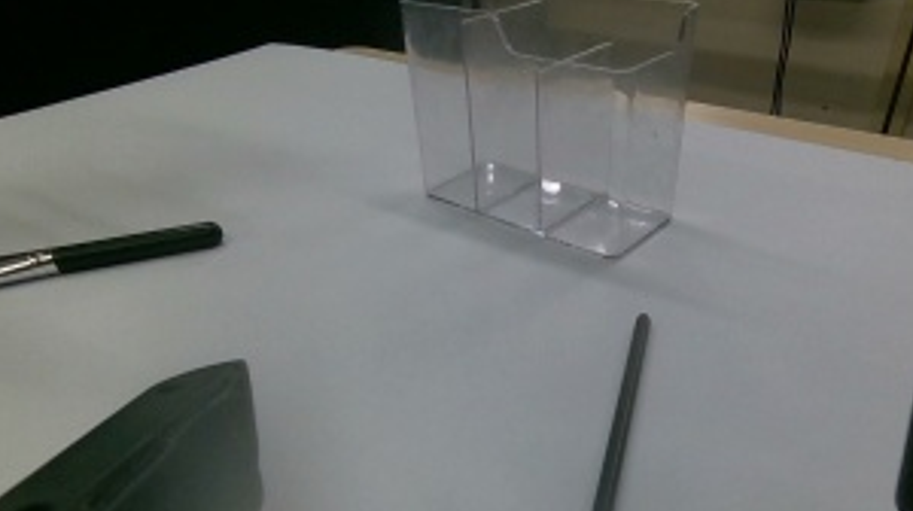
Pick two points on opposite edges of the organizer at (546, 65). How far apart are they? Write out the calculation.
Real size ~ 13.2 cm
Opposite edges: (414, 104), (680, 131)
Size in the image = sqrt((680 - 414)**2 + (131 - 104)**2) = 267 px
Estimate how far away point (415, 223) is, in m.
0.34
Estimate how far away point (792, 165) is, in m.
0.38
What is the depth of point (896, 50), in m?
1.24
